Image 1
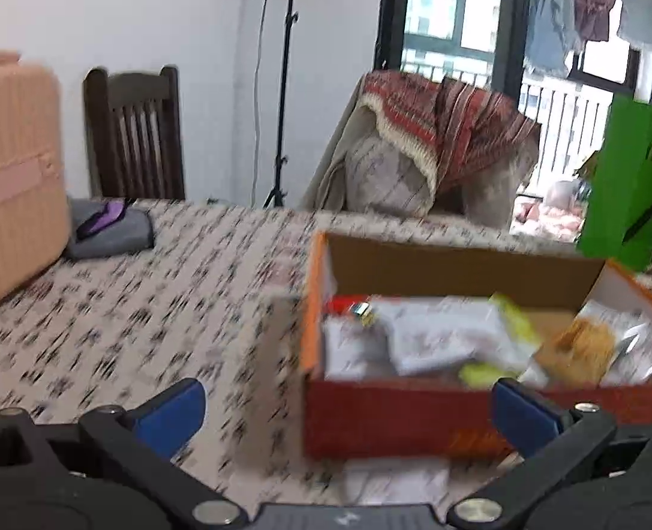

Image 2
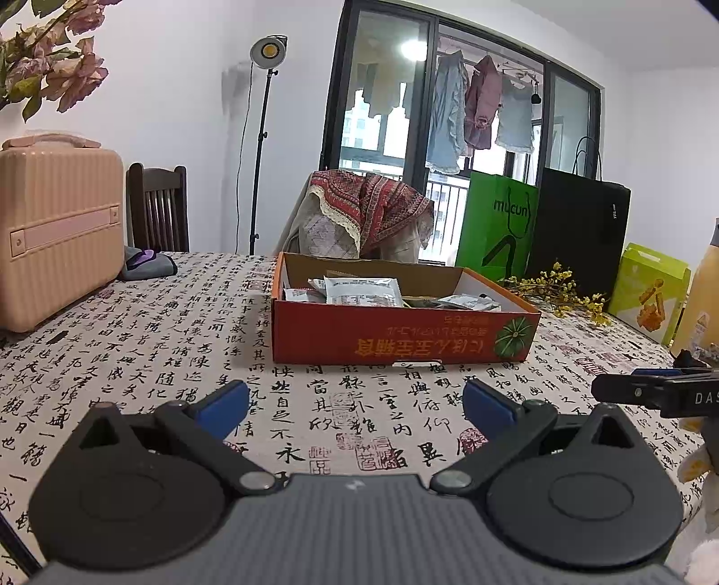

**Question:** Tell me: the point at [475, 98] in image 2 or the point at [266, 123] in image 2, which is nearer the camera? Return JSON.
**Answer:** {"result": "point at [266, 123] in image 2"}

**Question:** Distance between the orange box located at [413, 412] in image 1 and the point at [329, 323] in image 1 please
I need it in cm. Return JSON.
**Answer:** {"result_cm": 8.9}

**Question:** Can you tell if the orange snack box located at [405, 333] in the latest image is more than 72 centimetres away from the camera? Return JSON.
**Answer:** {"result": false}

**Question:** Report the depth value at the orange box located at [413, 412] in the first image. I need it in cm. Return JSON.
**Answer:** {"result_cm": 23.4}

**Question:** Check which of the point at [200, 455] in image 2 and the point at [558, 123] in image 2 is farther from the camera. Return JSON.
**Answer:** {"result": "point at [558, 123] in image 2"}

